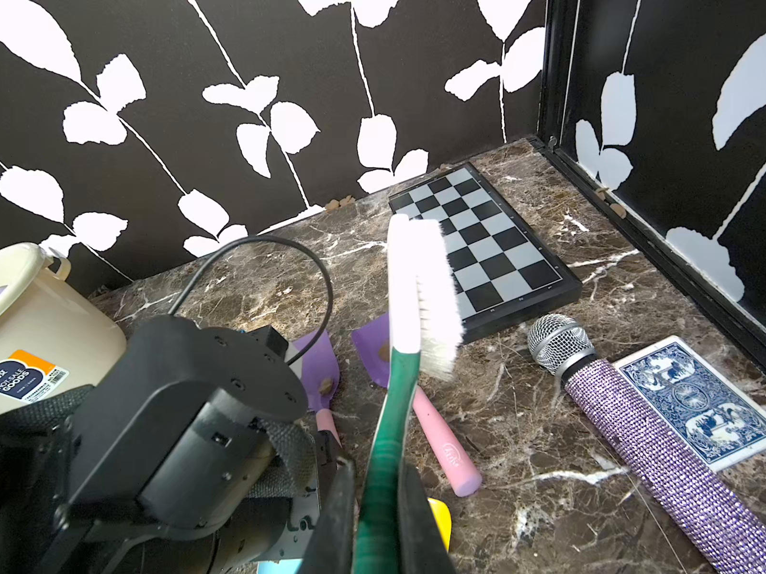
For the fingers to line up with the chessboard @ [513, 281], the hand should shift 0.15 m to the right.
Straight-line range from the fingertips to the playing card @ [711, 413]: 0.30 m.
Depth-wise, along the approach, the brush @ [427, 329] lies in front of the fingers by 0.04 m.
